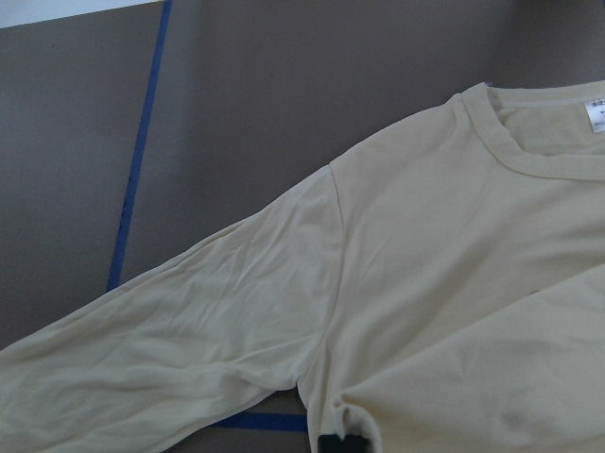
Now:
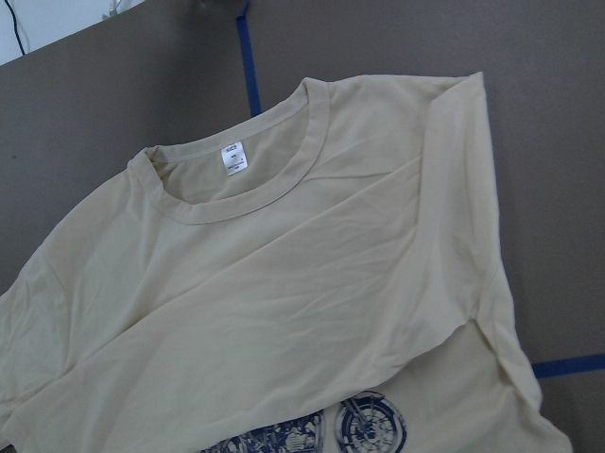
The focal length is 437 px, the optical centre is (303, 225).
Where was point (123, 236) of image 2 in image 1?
[433, 179]
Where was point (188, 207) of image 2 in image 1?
[539, 158]
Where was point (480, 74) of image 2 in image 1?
out of view
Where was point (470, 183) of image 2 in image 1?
out of view
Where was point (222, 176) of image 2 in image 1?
[587, 132]
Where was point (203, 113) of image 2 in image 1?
[557, 61]
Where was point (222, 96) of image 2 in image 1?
[585, 48]
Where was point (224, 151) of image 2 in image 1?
[589, 105]
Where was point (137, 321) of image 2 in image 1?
[452, 285]
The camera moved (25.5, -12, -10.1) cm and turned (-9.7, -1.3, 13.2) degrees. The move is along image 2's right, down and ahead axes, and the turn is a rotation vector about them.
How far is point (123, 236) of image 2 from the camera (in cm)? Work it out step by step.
Same point in image 1: (433, 179)
Lens distortion: small
With the camera's turn undone = (433, 179) rotated by (9.7, 1.3, -13.2) degrees = (426, 71)
Parallax in x = 426 - 123 = 303 px
Pixels from centre = 426 - 303 = 123 px
Depth = (focal length * move right - pixels from centre * move ahead) / parallax = (437 * 25.5 - 123 * (-10.1)) / 303 = (11143.5 - (-1242.3)) / 303 = 12385.8 / 303 = 40.9 cm
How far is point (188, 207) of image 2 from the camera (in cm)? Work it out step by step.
Same point in image 1: (539, 158)
Lens distortion: small
With the camera's turn undone = (539, 158) rotated by (9.7, 1.3, -13.2) degrees = (533, 21)
Parallax in x = 533 - 188 = 345 px
Pixels from centre = 533 - 303 = 230 px
Depth = (focal length * move right - pixels from centre * move ahead) / parallax = (437 * 25.5 - 230 * (-10.1)) / 345 = (11143.5 - (-2323)) / 345 = 13466.5 / 345 = 39.0 cm
